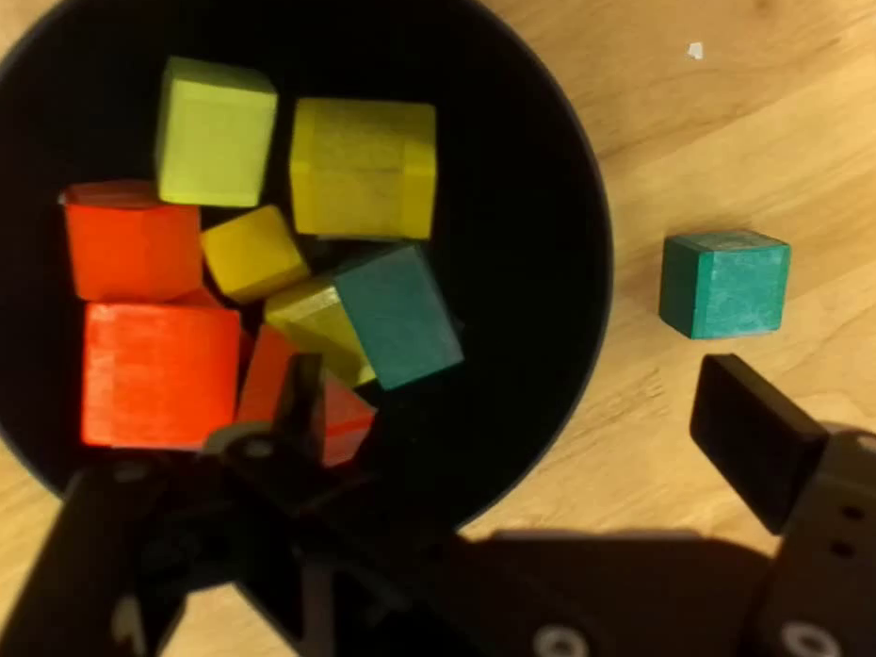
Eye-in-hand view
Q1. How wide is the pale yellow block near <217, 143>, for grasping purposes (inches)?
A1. 1.2 inches

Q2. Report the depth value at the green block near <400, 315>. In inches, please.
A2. 8.2 inches

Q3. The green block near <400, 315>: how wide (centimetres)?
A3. 2.8 centimetres

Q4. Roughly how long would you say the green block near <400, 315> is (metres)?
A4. 0.041 metres

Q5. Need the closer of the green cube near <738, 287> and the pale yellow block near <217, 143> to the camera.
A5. the pale yellow block

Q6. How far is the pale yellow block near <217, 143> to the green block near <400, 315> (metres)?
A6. 0.071 metres

